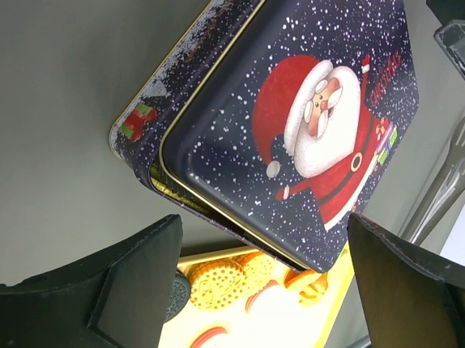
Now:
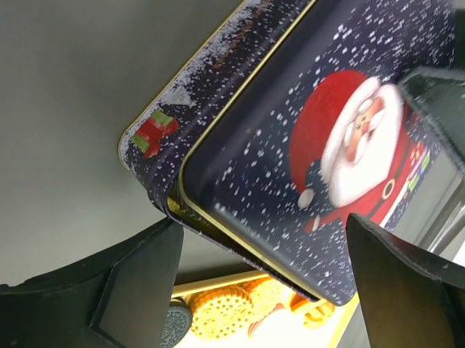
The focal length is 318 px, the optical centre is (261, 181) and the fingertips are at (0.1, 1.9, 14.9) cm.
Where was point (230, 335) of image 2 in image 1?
[227, 306]
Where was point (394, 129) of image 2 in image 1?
[354, 106]
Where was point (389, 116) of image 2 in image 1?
[347, 94]
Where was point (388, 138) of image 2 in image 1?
[349, 115]
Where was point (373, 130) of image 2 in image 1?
[333, 108]
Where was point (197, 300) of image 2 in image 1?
[194, 273]
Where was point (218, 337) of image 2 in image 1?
[216, 308]
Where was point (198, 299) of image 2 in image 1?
[195, 271]
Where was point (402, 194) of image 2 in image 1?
[372, 167]
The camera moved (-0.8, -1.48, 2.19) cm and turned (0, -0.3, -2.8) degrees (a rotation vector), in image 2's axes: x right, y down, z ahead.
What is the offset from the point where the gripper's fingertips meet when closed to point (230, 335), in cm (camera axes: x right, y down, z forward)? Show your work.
In image 1: (227, 306)
Lens distortion: small
Without the rotation = (227, 306) rotated by (0, 0.3, 2.8) degrees = (223, 304)
Disparity in y = 304 − 335 = -31 px
Pixels from centre = 304 − 181 = 123 px
Depth = (focal length × move down − pixels from centre × move ahead) ÷ disparity = (318 × (-1.48) − 123 × 2.19) ÷ (-31) = (-470.64 − 269.37) ÷ (-31) = -740.01 ÷ (-31) = 23.9 cm
Right of the camera = (x − centre x) × depth ÷ focal length = (230 − 261) × 23.9 ÷ 318 = -2.3 cm
Down from the camera = (y − centre y) × depth ÷ focal length = (335 − 181) × 23.9 ÷ 318 = 11.6 cm
From the fingertips = (right, down, depth) − fingertips = (-2.3, 11.6, 23.9) − (0.1, 1.9, 14.9) = (-2.4, 9.7, 9.0) cm
If I closed now, would that point be between the fingertips? no
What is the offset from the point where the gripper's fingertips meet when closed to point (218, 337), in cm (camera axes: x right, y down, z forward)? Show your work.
In image 1: (216, 308)
Lens distortion: small
Without the rotation = (216, 308) rotated by (0, 0.3, 2.8) degrees = (212, 306)
Disparity in y = 306 − 337 = -31 px
Pixels from centre = 306 − 181 = 125 px
Depth = (focal length × move down − pixels from centre × move ahead) ÷ disparity = (318 × (-1.48) − 125 × 2.19) ÷ (-31) = (-470.64 − 273.75) ÷ (-31) = -744.39 ÷ (-31) = 24.0 cm
Right of the camera = (x − centre x) × depth ÷ focal length = (218 − 261) × 24.0 ÷ 318 = -3.2 cm
Down from the camera = (y − centre y) × depth ÷ focal length = (337 − 181) × 24.0 ÷ 318 = 11.8 cm
From the fingertips = (right, down, depth) − fingertips = (-3.2, 11.8, 24.0) − (0.1, 1.9, 14.9) = (-3.3, 9.9, 9.1) cm
If I closed now, would that point be between the fingertips? no
